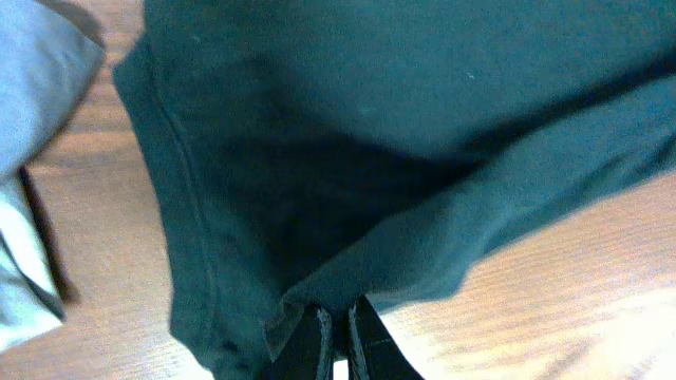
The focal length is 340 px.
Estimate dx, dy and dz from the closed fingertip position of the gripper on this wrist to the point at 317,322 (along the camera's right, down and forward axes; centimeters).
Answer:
(-0.4, -0.5, -2.1)

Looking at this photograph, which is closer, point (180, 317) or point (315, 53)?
point (180, 317)

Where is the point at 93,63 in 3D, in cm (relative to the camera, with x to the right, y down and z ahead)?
(-13.6, -6.9, 18.6)

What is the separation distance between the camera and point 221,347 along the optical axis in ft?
0.60

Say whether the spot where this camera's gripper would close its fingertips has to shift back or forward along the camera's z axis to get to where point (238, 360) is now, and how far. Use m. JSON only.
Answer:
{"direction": "forward", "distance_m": 0.089}

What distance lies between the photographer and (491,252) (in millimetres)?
224

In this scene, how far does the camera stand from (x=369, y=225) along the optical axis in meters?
0.21

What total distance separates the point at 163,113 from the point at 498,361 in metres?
0.25

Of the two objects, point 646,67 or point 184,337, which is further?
point 646,67

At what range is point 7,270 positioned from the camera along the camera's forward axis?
6.28 inches

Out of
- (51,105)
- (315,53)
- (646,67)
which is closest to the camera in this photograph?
(51,105)

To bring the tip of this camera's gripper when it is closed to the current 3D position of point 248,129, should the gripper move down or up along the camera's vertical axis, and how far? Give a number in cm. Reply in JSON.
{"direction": "up", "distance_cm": 7.0}

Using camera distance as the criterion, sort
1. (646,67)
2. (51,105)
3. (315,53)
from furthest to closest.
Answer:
(646,67) > (315,53) > (51,105)

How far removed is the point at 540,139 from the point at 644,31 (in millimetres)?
128

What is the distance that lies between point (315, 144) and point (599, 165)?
19.3 centimetres

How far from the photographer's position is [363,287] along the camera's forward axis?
0.588 ft

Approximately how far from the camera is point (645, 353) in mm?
237

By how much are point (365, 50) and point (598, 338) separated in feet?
0.82

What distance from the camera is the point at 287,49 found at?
210mm

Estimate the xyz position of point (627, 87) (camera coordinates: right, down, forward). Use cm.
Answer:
(21.0, -7.6, 24.8)

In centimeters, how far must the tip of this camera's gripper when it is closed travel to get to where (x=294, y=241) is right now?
10.8

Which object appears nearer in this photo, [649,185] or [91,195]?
[91,195]

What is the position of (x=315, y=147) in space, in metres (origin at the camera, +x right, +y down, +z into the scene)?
(-0.016, -0.026, 0.210)

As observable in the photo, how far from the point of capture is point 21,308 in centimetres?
15.5

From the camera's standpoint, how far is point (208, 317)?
186mm

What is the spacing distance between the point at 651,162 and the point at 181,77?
322 millimetres

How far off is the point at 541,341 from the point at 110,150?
0.953 feet
